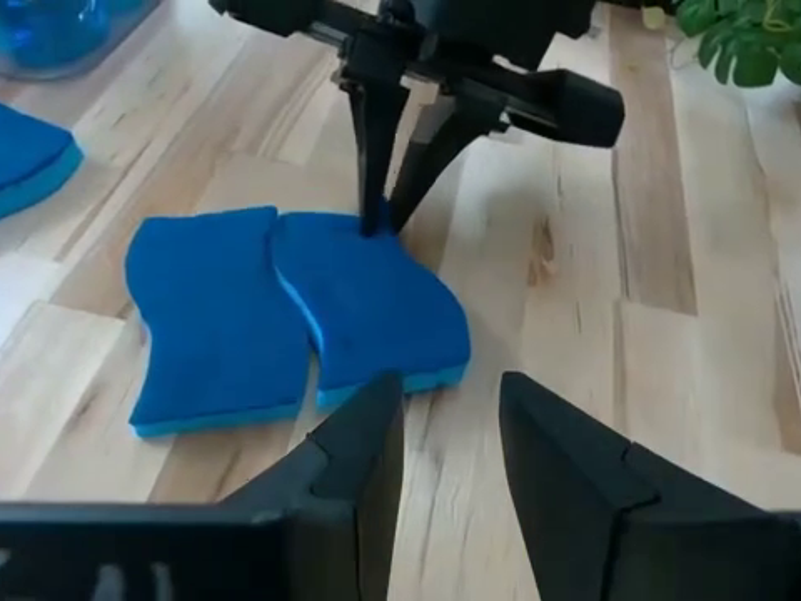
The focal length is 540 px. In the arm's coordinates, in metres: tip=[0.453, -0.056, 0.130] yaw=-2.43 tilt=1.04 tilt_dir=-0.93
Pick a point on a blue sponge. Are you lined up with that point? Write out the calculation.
Blue sponge: pixel (229, 333)
Going straight down, the gripper lands at: (405, 557)
Error right in the picture ≈ -0.078 m
Error up in the picture ≈ 0.081 m
Picture right, in the arm's axes = (cos(yaw), sin(yaw)) = (cos(-2.43), sin(-2.43)) = (-0.757, -0.653)
Picture up, in the arm's axes = (-sin(yaw), cos(yaw)) = (0.653, -0.757)
Move = error right · picture right + error up · picture up = -0.078 · (-0.757, -0.653) + 0.081 · (0.653, -0.757) = (0.112, -0.010) m
New position = tip + move = (0.453, -0.056) + (0.112, -0.010) = (0.565, -0.066) m
Length of the move = √(0.112² + (-0.010)²) = 0.112 m
Lined up (within 0.02 m)? 0.112 ≥ 0.02, so no
